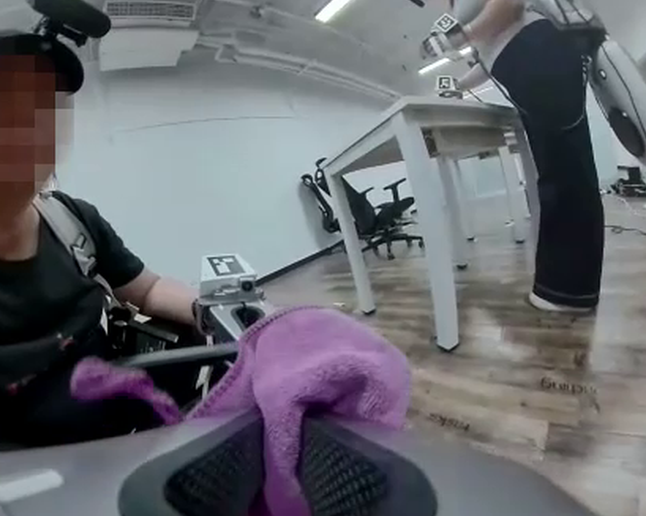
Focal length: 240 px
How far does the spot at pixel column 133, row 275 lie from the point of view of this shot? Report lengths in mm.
411 mm

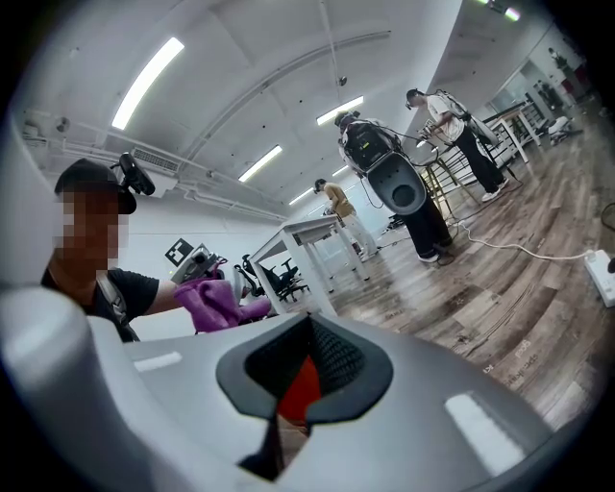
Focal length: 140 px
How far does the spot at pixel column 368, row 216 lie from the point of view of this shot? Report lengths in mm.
5141 mm

